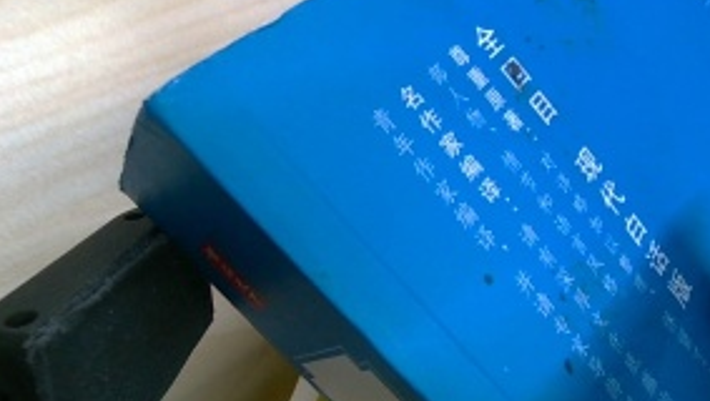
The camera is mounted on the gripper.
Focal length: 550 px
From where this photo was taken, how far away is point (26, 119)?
Somewhere near 14.6 cm.
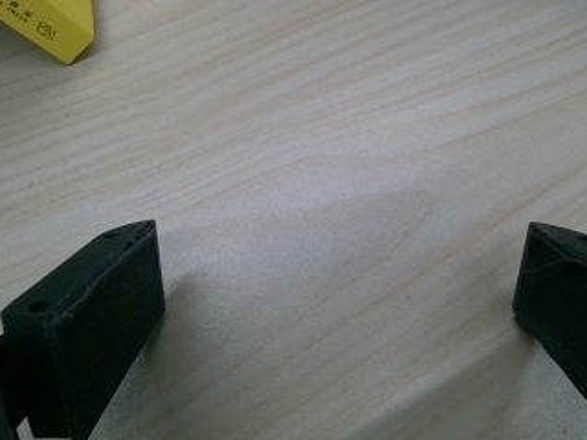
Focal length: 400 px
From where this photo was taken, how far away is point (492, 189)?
Somewhere near 11.3 cm.
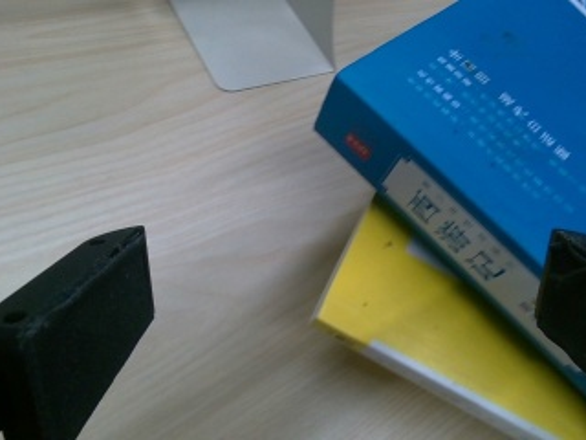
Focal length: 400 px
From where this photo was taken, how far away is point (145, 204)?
Somewhere near 19.6 cm.
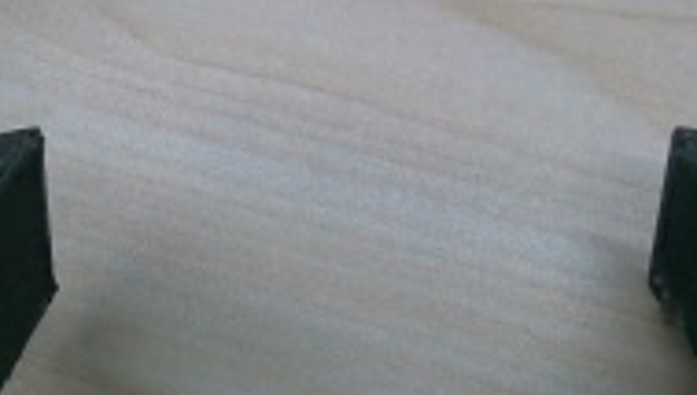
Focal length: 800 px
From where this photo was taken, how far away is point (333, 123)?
Somewhere near 12.0 cm.
